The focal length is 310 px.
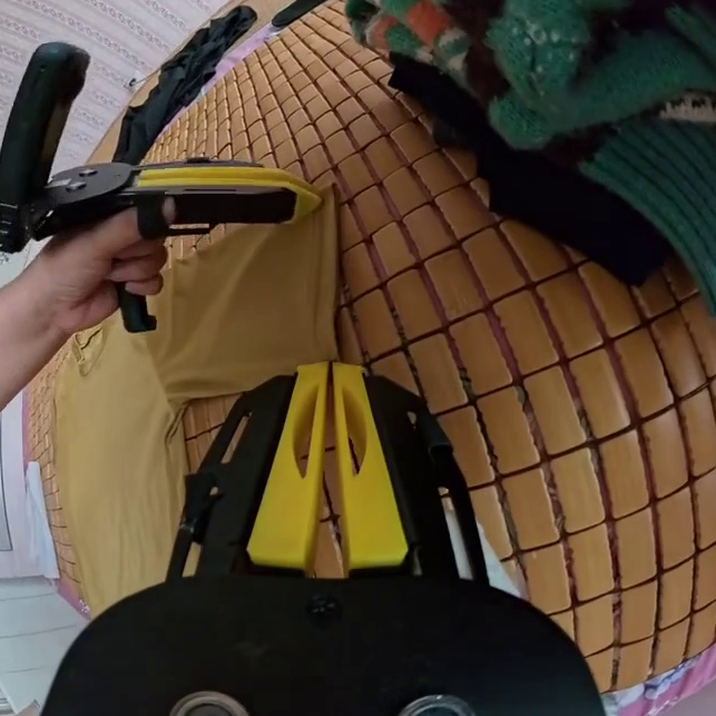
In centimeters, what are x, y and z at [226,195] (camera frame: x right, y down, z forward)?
(-6.5, -8.3, 13.7)

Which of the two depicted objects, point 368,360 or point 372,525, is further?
point 368,360

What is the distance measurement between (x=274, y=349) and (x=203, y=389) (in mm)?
87

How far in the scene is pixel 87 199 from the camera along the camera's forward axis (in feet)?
0.336

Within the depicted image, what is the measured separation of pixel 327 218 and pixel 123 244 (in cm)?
14.6

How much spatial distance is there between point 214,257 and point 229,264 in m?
0.027

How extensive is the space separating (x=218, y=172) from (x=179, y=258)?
8.34 inches

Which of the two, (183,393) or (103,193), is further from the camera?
(183,393)

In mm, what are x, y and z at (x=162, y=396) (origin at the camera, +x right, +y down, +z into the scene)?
(-210, 42, 291)

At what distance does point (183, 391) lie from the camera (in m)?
0.267

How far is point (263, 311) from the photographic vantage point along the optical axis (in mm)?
238

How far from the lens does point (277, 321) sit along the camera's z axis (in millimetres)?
231

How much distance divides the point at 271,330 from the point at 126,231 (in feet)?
0.424

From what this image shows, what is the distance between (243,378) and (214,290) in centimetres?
9.2

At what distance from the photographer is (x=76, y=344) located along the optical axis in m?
0.452

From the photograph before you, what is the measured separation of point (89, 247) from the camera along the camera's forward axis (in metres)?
0.115

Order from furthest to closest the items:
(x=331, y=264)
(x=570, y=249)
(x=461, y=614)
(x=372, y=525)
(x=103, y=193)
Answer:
(x=331, y=264) → (x=570, y=249) → (x=103, y=193) → (x=372, y=525) → (x=461, y=614)

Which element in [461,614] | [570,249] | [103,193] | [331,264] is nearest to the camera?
[461,614]

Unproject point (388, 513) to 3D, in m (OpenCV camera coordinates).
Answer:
(0.007, 0.036, 0.066)

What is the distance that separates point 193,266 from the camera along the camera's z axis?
0.281 m

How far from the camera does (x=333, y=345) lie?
0.208 meters

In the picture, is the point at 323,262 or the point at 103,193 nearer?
the point at 103,193

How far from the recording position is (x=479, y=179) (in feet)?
0.600
